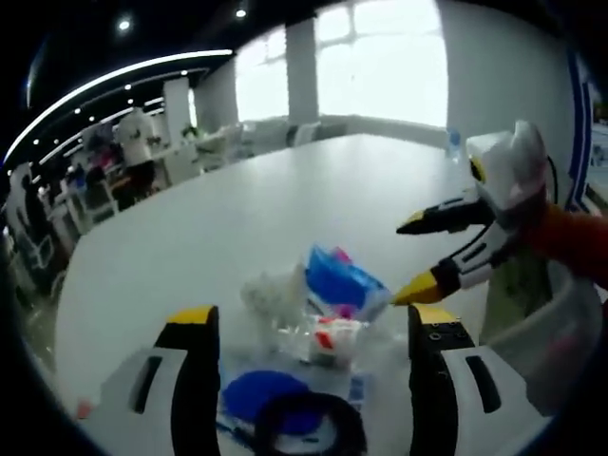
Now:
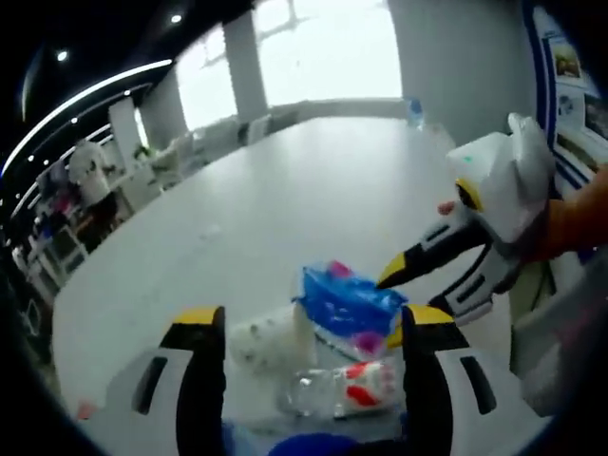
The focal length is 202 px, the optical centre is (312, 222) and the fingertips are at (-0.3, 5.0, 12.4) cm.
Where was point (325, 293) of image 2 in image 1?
[325, 270]
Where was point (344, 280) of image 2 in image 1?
[343, 264]
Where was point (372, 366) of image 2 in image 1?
[340, 321]
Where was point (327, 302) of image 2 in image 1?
[325, 277]
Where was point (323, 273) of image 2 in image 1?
[327, 254]
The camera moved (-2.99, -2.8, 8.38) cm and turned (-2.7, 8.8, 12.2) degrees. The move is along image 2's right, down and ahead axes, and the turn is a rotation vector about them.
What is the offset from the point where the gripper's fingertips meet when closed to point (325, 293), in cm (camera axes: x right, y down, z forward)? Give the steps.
Same point in image 1: (325, 270)
Lens distortion: too large to triangulate
Depth ≈ 22.8 cm
Right of the camera ≈ 1.5 cm
Down from the camera ≈ 8.3 cm
From the fingertips = (right, down, depth) - fingertips = (1.5, 8.3, 22.8) - (-0.3, 5.0, 12.4) = (1.8, 3.3, 10.4) cm
Would the fingertips close on that exact spot? no
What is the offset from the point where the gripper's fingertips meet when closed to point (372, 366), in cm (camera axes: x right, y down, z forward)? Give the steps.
Same point in image 1: (340, 321)
Lens distortion: too large to triangulate
Depth ≈ 13.9 cm
Right of the camera ≈ 5.3 cm
Down from the camera ≈ 12.6 cm
From the fingertips = (right, down, depth) - fingertips = (5.3, 12.6, 13.9) - (-0.3, 5.0, 12.4) = (5.6, 7.6, 1.5) cm
Would the fingertips close on that exact spot? no
